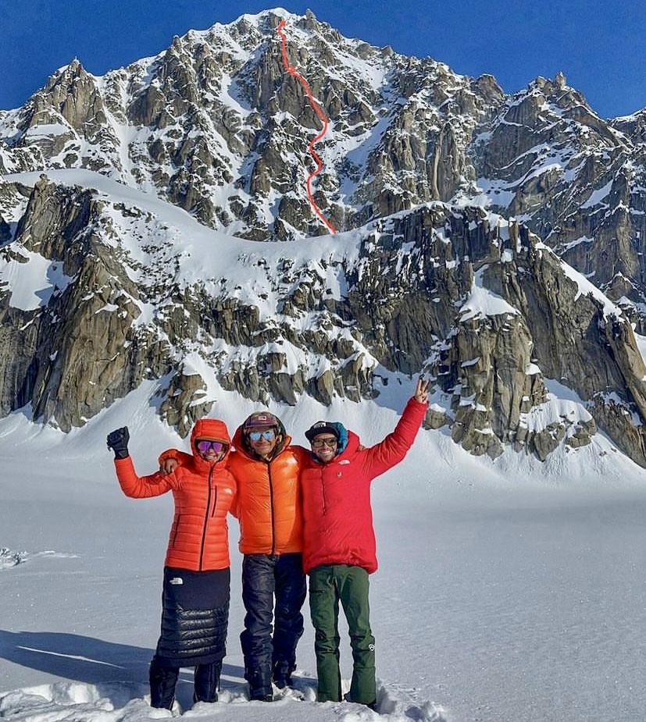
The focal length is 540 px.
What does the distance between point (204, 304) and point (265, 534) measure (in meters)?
50.3

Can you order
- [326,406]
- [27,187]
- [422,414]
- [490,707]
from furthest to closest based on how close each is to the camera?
[27,187], [326,406], [422,414], [490,707]

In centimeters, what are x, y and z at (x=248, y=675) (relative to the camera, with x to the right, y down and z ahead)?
(-59, 246, 423)

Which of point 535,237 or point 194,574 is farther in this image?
point 535,237

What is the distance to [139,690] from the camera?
4246mm

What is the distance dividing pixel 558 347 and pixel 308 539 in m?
48.3

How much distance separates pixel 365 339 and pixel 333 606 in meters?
48.0

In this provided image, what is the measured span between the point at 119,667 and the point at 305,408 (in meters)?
43.0

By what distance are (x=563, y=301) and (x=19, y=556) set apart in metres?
47.7

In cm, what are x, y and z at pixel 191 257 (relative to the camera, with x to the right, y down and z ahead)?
(-1365, -1080, 5641)

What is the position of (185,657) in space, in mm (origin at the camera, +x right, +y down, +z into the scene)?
(-1006, 2173, 3971)

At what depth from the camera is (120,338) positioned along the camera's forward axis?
51031 millimetres

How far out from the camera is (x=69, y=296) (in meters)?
52.9

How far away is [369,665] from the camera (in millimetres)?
4152

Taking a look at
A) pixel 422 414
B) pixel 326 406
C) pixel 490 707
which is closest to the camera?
pixel 490 707

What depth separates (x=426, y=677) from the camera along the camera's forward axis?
15.5 ft

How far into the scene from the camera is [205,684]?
4070 mm

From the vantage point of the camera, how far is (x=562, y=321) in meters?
48.4

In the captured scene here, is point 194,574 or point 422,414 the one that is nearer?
point 194,574

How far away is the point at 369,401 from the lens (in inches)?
1921

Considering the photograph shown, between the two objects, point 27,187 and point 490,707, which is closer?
point 490,707

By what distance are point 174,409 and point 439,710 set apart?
4505cm

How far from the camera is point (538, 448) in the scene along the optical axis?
43.2 metres
